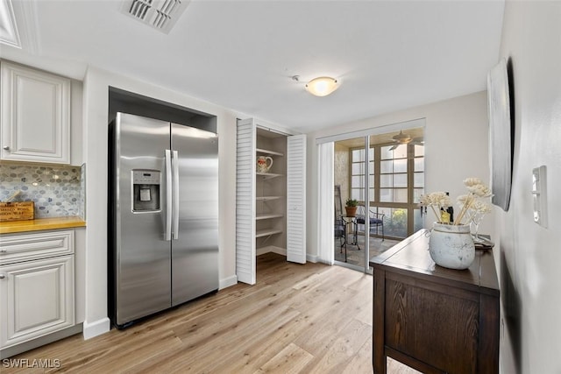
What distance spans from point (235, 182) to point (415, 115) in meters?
2.48

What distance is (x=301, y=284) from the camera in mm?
3084

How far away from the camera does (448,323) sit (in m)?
1.03

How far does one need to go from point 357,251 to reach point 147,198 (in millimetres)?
3170

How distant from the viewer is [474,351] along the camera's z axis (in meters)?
0.96

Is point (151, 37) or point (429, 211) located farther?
point (429, 211)

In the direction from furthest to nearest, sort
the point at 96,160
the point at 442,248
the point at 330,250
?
the point at 330,250 > the point at 96,160 > the point at 442,248

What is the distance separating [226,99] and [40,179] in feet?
6.56

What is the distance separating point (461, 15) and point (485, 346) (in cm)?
176

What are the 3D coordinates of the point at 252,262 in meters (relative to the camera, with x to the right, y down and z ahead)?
(-0.37, 0.99, 3.02)

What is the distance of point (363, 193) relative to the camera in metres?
3.52

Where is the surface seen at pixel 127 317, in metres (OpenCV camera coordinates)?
(-1.37, 1.17, 2.06)

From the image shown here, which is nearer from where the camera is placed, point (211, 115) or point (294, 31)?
point (294, 31)

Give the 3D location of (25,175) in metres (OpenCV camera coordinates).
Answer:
(-2.39, -0.11, 2.16)

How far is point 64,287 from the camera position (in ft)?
6.27

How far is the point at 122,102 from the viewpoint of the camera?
271 cm

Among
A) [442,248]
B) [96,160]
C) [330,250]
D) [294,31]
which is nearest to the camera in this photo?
[442,248]

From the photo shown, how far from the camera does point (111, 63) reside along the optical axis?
6.32ft

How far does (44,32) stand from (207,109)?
1432 millimetres

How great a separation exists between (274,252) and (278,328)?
2506mm

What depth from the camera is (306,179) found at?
407 centimetres

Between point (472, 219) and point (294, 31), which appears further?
point (294, 31)

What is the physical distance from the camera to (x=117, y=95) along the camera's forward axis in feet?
8.13
